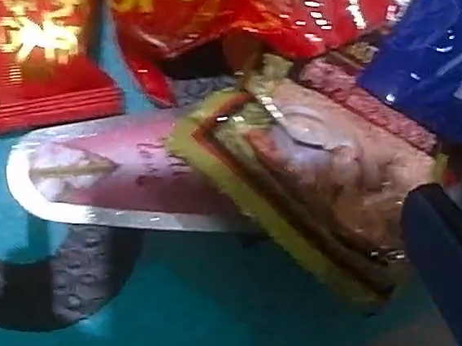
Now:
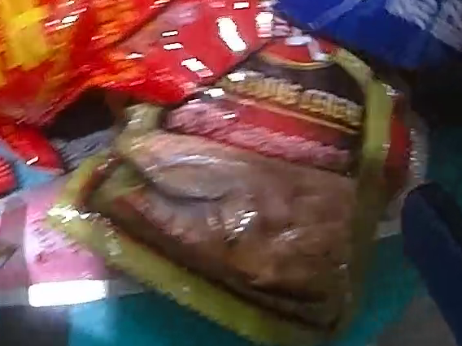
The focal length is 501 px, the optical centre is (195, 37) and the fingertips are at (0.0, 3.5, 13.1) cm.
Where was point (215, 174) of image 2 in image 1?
[329, 129]
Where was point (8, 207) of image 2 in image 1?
[111, 127]
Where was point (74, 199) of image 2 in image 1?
[196, 127]
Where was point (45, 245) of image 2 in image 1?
[148, 169]
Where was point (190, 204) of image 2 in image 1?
[307, 149]
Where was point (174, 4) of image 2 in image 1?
out of view
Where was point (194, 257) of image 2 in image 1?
[302, 198]
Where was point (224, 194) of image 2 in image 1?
[335, 148]
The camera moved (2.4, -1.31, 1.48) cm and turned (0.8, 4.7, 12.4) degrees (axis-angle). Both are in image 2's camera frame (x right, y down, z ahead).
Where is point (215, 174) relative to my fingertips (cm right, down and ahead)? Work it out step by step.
Match in image 1: (329, 129)
Lens distortion: small
With the camera's turn undone = (329, 129) rotated by (-0.8, -4.7, -12.4) degrees = (303, 108)
Disparity in x = 303 - 215 = 88 px
Pixels from centre = 303 - 195 = 108 px
Depth = (focal length × move right - pixels from centre × move ahead) / disparity = (501 × 2.4 - 108 × 1.48) / 88 = (1202.4 - 159.84) / 88 = 1042.56 / 88 = 11.8 cm
Right of the camera = (x - centre x) × depth / focal length = (215 - 195) × 11.8 / 501 = 0.5 cm
Down from the camera = (y - centre y) × depth / focal length = (174 - 37) × 11.8 / 501 = 3.2 cm
Offset = (right, down, depth) - fingertips = (0.5, 3.2, 11.8) - (0.0, 3.5, 13.1) = (0.5, -0.3, -1.3) cm
Would the fingertips close on that exact spot? yes
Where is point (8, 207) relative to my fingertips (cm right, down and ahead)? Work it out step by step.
Match in image 1: (111, 127)
Lens distortion: too large to triangulate
Depth by eye ≈ 13.4 cm
Right of the camera ≈ -5.5 cm
Down from the camera ≈ 5.0 cm
Offset = (right, down, depth) - fingertips = (-5.5, 5.0, 13.4) - (0.0, 3.5, 13.1) = (-5.5, 1.5, 0.3) cm
Would the fingertips close on that exact spot? no
